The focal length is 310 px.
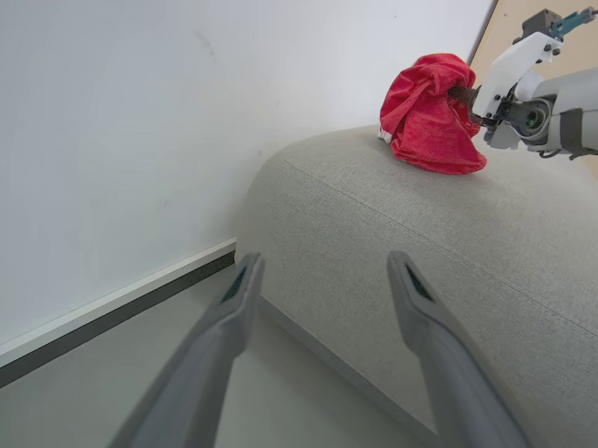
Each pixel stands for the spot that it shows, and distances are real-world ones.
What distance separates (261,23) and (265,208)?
28.6cm

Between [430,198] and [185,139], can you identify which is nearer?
[430,198]

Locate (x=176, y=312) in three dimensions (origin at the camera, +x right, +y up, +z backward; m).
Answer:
(-0.231, -0.167, -0.579)

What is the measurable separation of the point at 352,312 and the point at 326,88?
505 millimetres

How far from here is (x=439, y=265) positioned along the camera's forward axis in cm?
32.5

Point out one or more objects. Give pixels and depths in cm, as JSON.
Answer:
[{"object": "seat", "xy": [448, 236], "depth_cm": 33.6}, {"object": "bunched red garment", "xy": [427, 119], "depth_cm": 41.6}, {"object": "dark skirting", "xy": [79, 335], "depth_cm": 48.1}]

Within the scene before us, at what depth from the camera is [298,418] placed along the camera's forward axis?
1.488ft

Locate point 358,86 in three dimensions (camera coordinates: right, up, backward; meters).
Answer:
(0.151, 0.347, -0.771)

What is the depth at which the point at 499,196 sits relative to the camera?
15.57 inches

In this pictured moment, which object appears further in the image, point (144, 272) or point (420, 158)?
point (144, 272)

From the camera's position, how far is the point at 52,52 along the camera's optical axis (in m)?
0.304

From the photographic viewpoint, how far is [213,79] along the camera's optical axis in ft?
1.506

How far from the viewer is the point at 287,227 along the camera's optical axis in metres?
0.424

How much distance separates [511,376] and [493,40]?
1385 mm

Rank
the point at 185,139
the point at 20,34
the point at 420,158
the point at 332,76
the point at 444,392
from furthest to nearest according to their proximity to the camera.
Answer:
the point at 332,76 → the point at 185,139 → the point at 420,158 → the point at 20,34 → the point at 444,392

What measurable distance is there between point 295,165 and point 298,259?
13.3 cm

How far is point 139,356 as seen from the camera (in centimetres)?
49.2

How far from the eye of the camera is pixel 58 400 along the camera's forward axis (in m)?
0.414
